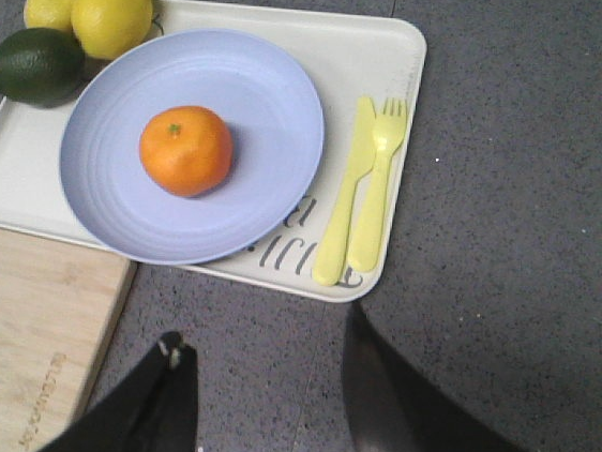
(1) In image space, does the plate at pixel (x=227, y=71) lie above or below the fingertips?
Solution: Above.
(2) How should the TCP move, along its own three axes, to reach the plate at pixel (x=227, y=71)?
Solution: Left 33mm, then up 30mm, then forward 415mm.
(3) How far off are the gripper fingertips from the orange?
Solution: Roughly 301mm.
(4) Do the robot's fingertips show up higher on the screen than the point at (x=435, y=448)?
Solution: Yes.
